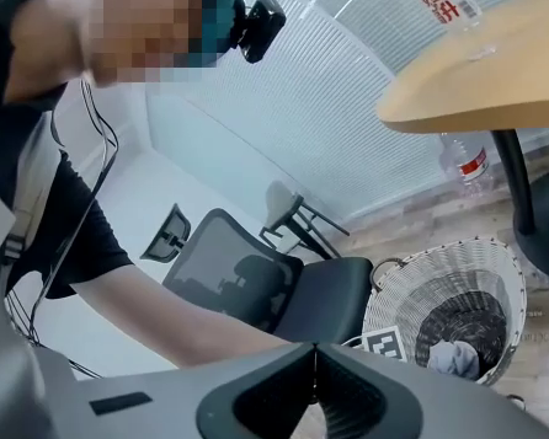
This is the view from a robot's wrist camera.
| farther from lens, the spot at pixel [478, 177] or the spot at pixel [180, 140] | the spot at pixel [180, 140] |
| farther from lens, the spot at pixel [222, 217] or the spot at pixel [238, 213] | the spot at pixel [238, 213] |
| farther from lens, the spot at pixel [200, 287] or the spot at pixel [266, 154] | the spot at pixel [266, 154] |
| distance from camera to the spot at pixel [232, 145] | 176 cm |
